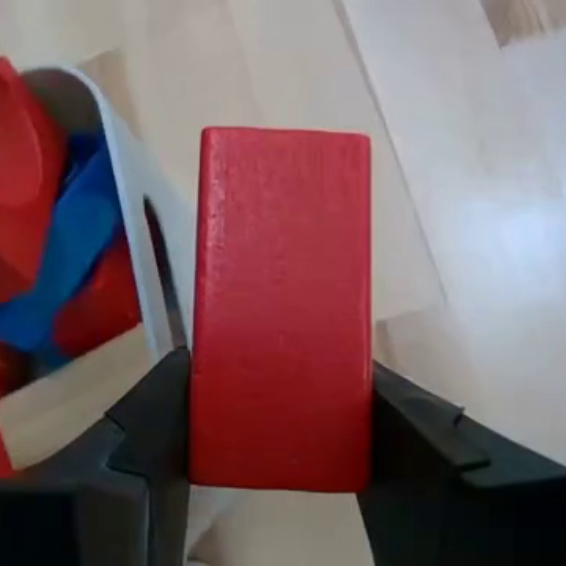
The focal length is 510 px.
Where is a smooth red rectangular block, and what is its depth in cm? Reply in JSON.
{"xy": [280, 411], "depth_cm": 8.3}
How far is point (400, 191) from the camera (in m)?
0.18
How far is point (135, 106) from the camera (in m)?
0.22
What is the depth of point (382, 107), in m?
0.18
